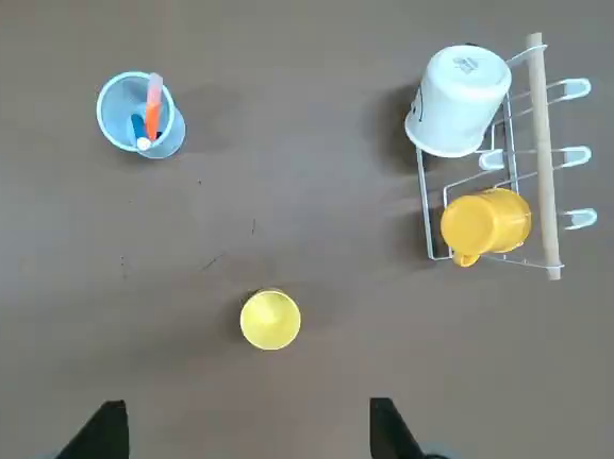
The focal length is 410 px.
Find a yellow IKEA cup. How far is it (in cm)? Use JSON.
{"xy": [487, 222], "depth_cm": 42.8}
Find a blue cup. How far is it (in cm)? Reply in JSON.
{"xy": [122, 95], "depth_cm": 49.6}
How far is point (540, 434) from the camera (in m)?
0.623
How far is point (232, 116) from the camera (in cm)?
56.7
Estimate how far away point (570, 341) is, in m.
0.608
